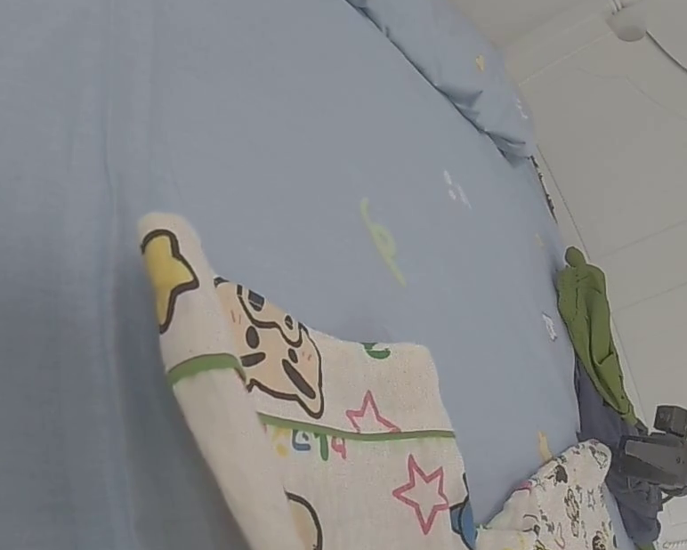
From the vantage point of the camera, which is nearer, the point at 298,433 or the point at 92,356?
the point at 92,356

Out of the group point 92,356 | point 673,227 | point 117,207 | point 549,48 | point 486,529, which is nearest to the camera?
point 92,356

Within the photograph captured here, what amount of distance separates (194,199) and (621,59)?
1.337 metres

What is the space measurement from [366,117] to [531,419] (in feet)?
0.854

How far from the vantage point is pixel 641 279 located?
3.191ft

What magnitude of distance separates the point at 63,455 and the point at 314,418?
0.255ft

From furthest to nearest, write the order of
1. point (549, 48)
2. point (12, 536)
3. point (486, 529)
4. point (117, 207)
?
point (549, 48) → point (486, 529) → point (117, 207) → point (12, 536)

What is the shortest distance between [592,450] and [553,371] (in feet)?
0.312

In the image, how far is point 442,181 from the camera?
41.8cm

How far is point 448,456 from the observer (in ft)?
0.569

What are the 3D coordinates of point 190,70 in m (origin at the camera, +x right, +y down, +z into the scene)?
(-0.063, -0.090, 0.193)

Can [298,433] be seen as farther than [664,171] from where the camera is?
No

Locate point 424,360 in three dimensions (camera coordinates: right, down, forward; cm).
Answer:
(3.5, 3.5, 19.3)

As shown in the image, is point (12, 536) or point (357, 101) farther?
point (357, 101)

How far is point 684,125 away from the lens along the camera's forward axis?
97.4 cm

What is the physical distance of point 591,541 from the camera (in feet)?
1.163

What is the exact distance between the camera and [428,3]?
585 mm

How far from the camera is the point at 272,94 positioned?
0.239 metres

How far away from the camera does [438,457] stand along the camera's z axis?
0.554 feet

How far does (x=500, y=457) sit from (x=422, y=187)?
0.206m

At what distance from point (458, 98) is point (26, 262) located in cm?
67.7

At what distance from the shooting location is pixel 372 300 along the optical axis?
21.9cm

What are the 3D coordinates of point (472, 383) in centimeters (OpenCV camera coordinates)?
(7.9, 6.4, 27.3)
